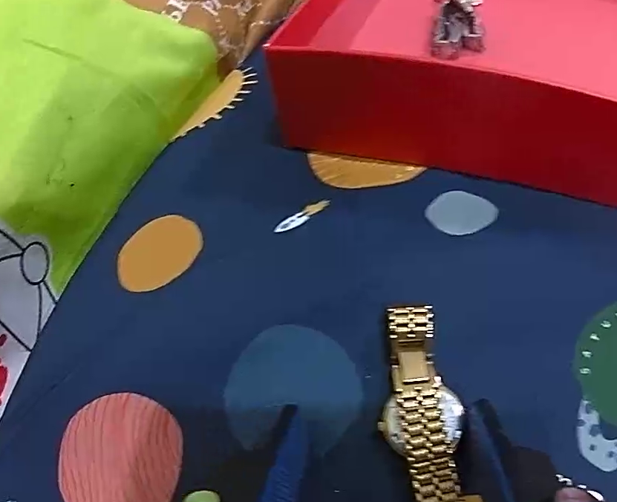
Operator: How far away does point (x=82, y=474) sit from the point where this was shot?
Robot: 12.3 centimeters
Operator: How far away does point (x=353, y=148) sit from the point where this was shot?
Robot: 17.4 centimeters
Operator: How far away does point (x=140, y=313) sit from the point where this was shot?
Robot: 15.3 centimeters
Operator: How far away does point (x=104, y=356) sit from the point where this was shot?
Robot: 14.6 centimeters
